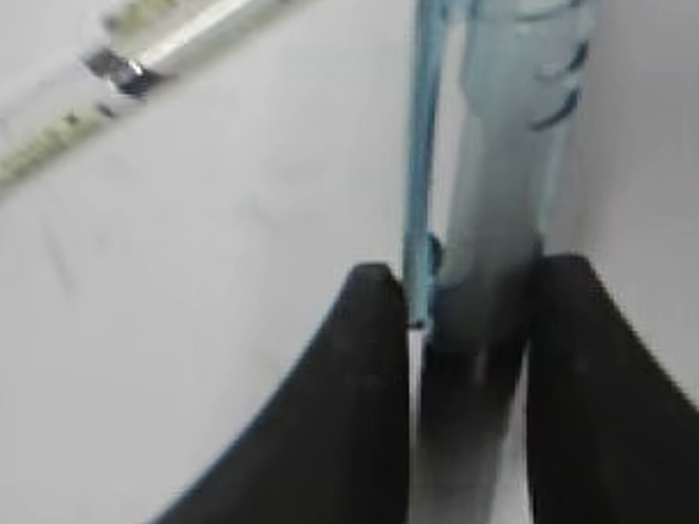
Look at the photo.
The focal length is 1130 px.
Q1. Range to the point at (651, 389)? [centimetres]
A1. Approximately 9.1 centimetres.

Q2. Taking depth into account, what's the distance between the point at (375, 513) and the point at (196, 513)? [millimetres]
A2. 15 millimetres

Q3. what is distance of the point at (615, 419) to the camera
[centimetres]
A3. 8.7 centimetres.

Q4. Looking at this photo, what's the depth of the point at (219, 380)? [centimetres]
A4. Estimated at 22.3 centimetres.

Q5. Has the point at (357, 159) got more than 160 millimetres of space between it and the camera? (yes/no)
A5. yes

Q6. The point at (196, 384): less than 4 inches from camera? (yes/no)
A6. no

